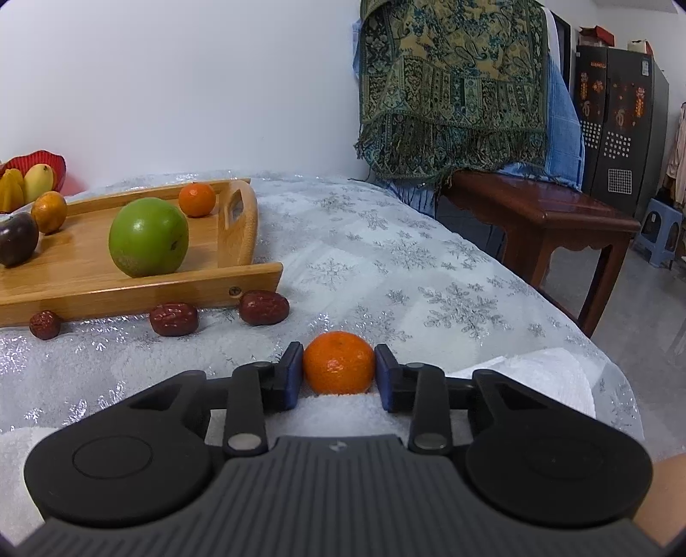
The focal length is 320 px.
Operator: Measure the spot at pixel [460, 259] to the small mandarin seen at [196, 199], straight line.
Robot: about 28.8 centimeters
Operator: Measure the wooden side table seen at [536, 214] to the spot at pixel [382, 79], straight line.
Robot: about 47.2 centimeters
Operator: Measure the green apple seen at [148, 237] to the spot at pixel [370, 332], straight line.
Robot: about 15.7 centimeters
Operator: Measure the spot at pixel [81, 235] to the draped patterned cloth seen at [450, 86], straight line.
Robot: about 78.9 centimeters
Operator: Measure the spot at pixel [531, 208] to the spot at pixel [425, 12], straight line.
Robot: about 51.8 centimeters
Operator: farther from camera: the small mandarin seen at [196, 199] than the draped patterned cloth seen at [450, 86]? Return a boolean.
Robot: false
